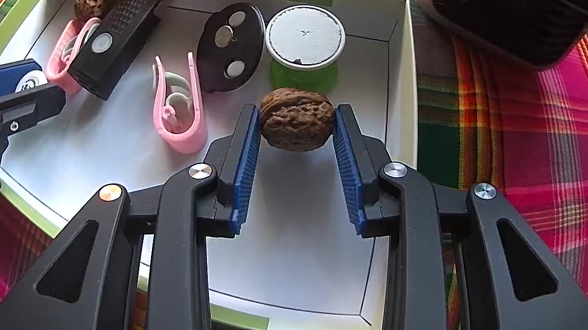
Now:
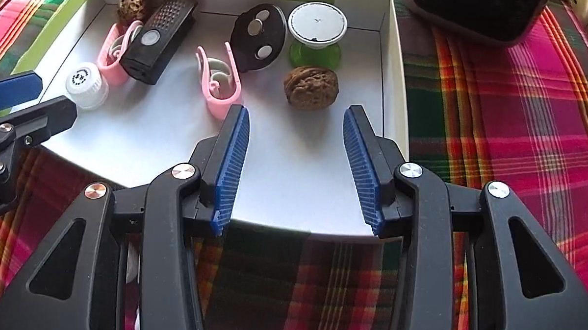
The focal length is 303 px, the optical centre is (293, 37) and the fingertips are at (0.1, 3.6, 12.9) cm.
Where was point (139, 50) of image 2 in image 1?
[87, 58]
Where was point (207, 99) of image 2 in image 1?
[158, 131]
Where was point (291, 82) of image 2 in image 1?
[269, 106]
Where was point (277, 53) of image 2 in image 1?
[251, 71]
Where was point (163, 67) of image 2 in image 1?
[117, 77]
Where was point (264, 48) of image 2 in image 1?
[236, 64]
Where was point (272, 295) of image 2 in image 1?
out of view
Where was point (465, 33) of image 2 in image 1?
[493, 51]
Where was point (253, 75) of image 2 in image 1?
[221, 98]
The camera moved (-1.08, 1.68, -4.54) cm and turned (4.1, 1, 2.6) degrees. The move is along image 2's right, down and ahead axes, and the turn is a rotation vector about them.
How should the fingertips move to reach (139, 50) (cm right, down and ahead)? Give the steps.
In image 1: (87, 58)
Lens distortion: too large to triangulate
Estimated depth ≈ 17.1 cm
Right of the camera ≈ -9.6 cm
Down from the camera ≈ 0.8 cm
From the fingertips = (right, down, depth) − fingertips = (-9.6, 0.8, 17.1) − (0.1, 3.6, 12.9) = (-9.7, -2.8, 4.2) cm
If I closed now, would that point be between the fingertips? no
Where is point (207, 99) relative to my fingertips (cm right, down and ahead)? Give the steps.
In image 1: (158, 131)
Lens distortion: too large to triangulate
Estimated depth ≈ 15.5 cm
Right of the camera ≈ -4.6 cm
Down from the camera ≈ 3.3 cm
From the fingertips = (right, down, depth) − fingertips = (-4.6, 3.3, 15.5) − (0.1, 3.6, 12.9) = (-4.7, -0.3, 2.6) cm
If I closed now, would that point be between the fingertips? no
